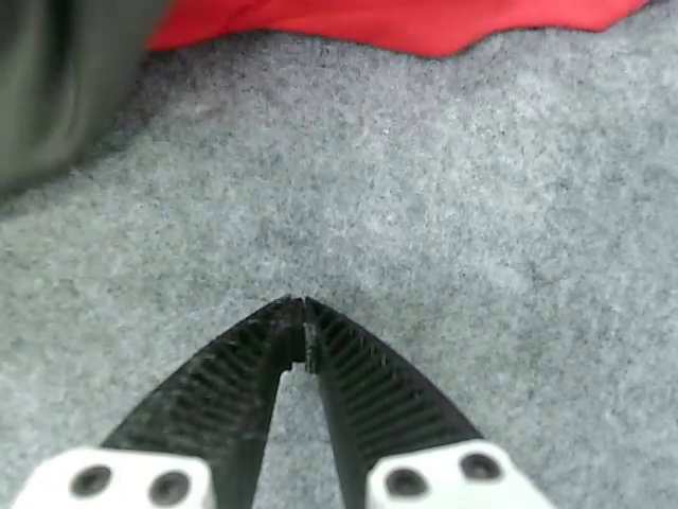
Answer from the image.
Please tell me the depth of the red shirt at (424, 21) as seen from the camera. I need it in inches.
6.0 inches, roughly.

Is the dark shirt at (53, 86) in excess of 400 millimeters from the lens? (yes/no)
no

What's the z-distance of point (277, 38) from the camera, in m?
0.162 meters.

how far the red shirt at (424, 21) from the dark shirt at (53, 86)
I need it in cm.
They're about 11.6 centimeters apart.

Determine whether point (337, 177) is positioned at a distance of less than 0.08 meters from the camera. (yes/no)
no

